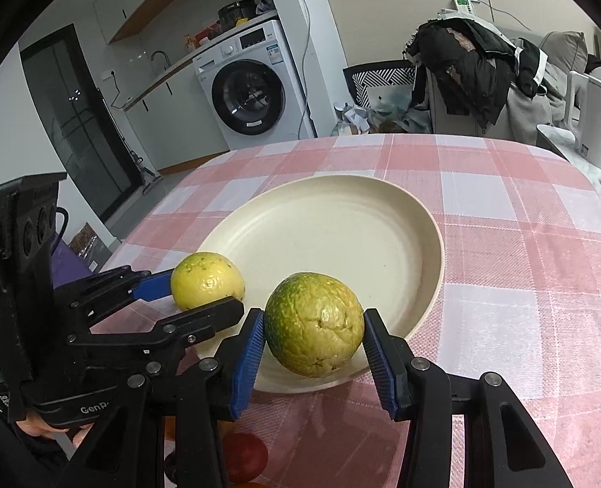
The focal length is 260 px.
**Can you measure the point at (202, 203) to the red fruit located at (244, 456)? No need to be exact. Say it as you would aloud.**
thirty-four centimetres

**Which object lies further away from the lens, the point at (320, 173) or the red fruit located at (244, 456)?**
the point at (320, 173)

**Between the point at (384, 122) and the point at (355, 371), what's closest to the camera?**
the point at (355, 371)

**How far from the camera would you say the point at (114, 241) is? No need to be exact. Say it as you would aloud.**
one hundred thirty-nine centimetres

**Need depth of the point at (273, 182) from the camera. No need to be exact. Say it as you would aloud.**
thirty-three centimetres

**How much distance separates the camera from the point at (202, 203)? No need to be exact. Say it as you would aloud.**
thirty-six centimetres

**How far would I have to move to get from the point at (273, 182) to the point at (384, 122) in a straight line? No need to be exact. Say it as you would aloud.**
one hundred twenty-one centimetres

